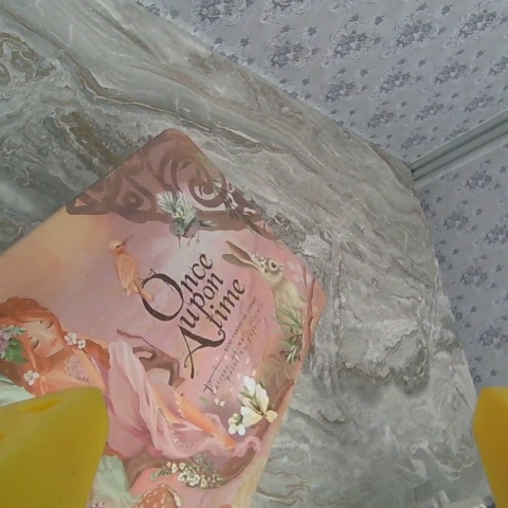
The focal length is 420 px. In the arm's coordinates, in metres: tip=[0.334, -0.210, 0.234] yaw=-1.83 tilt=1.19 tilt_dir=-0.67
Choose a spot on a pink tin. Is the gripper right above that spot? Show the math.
Pink tin: at (194, 318)
Where the gripper would land: (10, 470)
Offset right in the picture ≈ 0.050 m
Offset up in the picture ≈ 0.080 m
Picture right, in the arm's axes = (cos(yaw), sin(yaw)) = (cos(-1.83), sin(-1.83)) = (-0.256, -0.967)
Picture up, in the arm's axes = (-sin(yaw), cos(yaw)) = (0.967, -0.256)
Move = offset right × picture right + offset up × picture up = 0.050 × (-0.256, -0.967) + 0.080 × (0.967, -0.256) = (0.065, -0.069) m
Target = tip + move = (0.334, -0.210) + (0.065, -0.069) = (0.399, -0.279) m
Length of the move = √(0.065² + (-0.069)²) = 0.095 m
Lined up (within 0.02 m)? 0.095 ≥ 0.02, so no
